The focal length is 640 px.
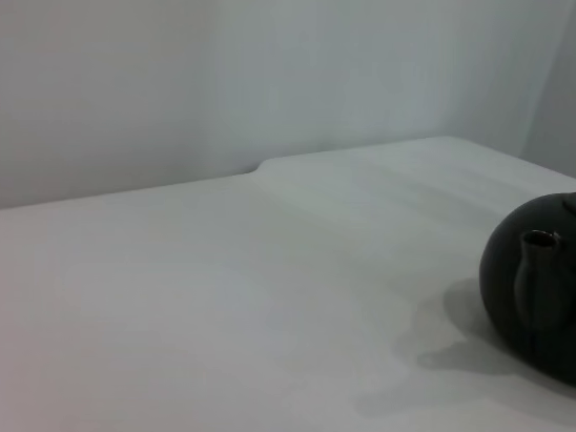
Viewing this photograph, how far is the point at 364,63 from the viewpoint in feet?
2.061

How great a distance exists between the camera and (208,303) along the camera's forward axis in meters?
0.352

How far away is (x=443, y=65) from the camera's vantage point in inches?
28.66

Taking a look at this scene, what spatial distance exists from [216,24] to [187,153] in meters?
0.104

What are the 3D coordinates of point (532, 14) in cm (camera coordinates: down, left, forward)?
(-25.0, -30.2, 81.2)

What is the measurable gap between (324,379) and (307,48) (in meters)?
0.342

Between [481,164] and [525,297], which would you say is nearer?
[525,297]

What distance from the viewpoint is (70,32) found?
40.6 cm

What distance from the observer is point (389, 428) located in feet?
0.927

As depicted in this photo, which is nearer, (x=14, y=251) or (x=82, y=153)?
(x=14, y=251)

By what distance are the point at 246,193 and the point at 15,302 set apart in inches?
9.07

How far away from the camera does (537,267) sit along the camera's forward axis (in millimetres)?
289

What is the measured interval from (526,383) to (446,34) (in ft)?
1.526

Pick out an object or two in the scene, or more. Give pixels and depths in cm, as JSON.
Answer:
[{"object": "teapot", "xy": [561, 291], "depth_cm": 30.1}]

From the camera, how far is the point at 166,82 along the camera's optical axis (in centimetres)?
47.6

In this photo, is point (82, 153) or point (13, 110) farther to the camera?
point (82, 153)

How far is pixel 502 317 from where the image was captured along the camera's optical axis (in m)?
0.350

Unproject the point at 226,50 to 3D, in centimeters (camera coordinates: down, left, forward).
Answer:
(-12.9, 4.8, 50.2)
